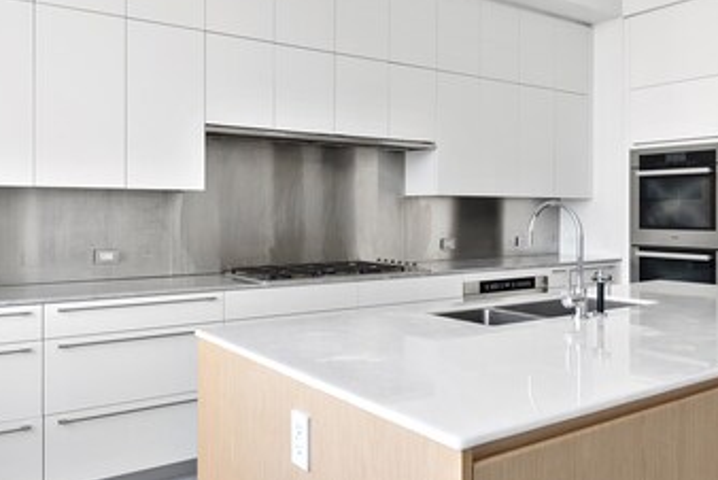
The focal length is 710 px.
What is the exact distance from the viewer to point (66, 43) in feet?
10.0

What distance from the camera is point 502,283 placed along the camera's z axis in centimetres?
418

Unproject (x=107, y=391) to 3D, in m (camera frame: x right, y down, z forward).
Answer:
(-0.99, 0.60, 2.94)

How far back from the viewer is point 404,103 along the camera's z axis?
4090 millimetres

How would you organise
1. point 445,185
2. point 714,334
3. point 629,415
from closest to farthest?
point 629,415 → point 714,334 → point 445,185

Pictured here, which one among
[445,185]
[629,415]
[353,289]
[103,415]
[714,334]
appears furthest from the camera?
[445,185]

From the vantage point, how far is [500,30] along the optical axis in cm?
450

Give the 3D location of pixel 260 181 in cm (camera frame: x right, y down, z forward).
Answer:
(-53, -32, 396)

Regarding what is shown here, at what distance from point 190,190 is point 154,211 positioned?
0.27 m

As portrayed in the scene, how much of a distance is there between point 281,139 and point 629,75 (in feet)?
8.15

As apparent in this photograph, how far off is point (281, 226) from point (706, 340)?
2.68 meters

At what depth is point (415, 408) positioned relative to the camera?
1172 mm

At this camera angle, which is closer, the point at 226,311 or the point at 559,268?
the point at 226,311

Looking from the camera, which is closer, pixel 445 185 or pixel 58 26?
pixel 58 26

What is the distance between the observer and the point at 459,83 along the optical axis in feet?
14.2

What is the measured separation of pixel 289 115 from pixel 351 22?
2.16ft

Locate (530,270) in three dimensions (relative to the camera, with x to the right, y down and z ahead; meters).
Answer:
(1.06, 0.19, 4.30)

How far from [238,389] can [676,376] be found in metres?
0.97

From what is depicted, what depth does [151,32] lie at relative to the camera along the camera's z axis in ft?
10.6

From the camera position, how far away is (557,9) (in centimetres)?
463

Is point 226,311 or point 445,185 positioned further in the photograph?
point 445,185

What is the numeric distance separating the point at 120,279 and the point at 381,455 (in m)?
2.61

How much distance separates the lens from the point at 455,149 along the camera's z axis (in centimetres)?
434
